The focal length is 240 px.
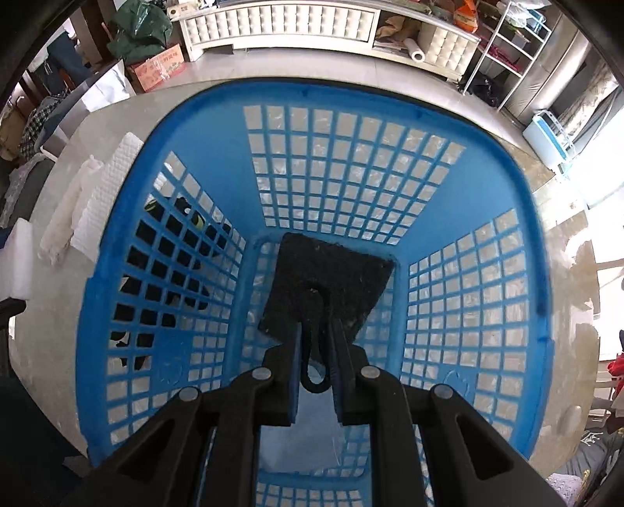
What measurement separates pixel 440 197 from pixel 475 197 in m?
0.025

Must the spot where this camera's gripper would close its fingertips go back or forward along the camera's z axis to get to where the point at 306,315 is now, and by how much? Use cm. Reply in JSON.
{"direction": "forward", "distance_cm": 3.8}

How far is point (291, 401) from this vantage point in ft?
0.202

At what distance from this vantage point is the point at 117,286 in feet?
0.215

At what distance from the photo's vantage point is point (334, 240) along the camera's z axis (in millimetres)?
190

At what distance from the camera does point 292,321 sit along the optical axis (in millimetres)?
168

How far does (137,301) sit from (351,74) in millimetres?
1312

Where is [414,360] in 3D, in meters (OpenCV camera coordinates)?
(0.075, 0.070, 0.158)

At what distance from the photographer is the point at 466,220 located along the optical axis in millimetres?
124

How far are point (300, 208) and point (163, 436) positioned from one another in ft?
0.510

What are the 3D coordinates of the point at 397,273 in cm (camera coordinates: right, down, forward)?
(7.0, 0.6, 19.4)

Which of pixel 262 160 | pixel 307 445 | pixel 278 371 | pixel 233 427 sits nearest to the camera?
pixel 233 427

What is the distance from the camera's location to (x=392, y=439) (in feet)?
0.152

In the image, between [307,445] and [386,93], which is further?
[307,445]

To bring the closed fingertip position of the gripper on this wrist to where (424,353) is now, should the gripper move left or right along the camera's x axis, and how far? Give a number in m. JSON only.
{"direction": "right", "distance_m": 0.077}

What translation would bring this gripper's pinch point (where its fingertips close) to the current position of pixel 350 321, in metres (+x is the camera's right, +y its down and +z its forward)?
(0.025, 0.004, 0.043)

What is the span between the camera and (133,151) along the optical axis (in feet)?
0.572

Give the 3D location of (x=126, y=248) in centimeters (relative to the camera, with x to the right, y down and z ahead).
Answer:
(-7.0, -0.6, 6.9)

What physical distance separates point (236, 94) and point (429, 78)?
5.009 feet

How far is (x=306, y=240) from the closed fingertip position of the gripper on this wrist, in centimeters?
8.0

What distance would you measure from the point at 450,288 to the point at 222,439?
14.9cm

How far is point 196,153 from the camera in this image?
0.098 m

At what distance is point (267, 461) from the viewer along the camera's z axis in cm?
14.0

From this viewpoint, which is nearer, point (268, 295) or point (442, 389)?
point (442, 389)

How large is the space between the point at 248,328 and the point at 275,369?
0.353 ft

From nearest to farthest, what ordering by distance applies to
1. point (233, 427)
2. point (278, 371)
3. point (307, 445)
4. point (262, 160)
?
point (233, 427) < point (278, 371) < point (262, 160) < point (307, 445)

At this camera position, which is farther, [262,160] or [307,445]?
[307,445]
